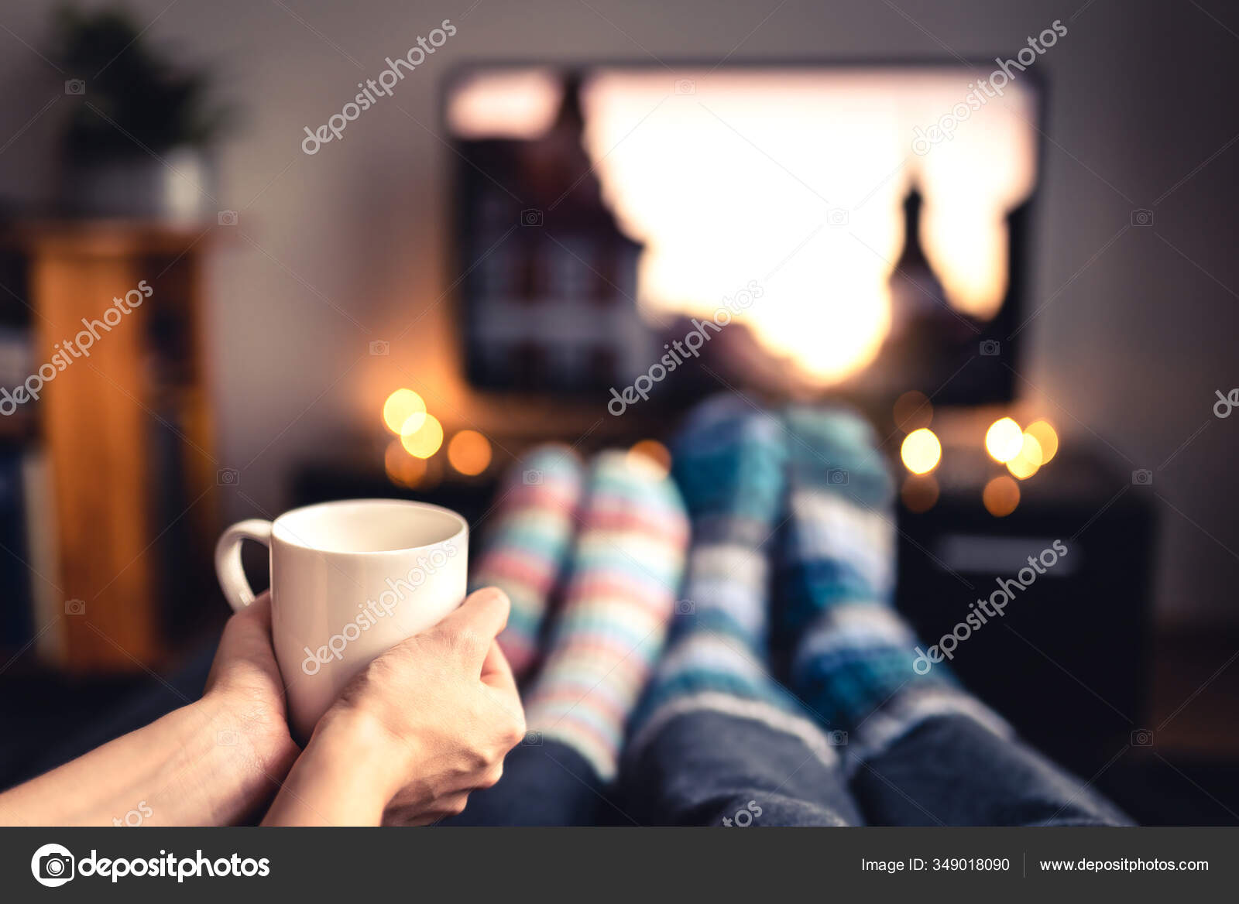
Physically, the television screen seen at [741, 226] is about 0.94m in length.
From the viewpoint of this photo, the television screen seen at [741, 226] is 1.84m away.
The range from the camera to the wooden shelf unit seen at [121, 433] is 1.68m.
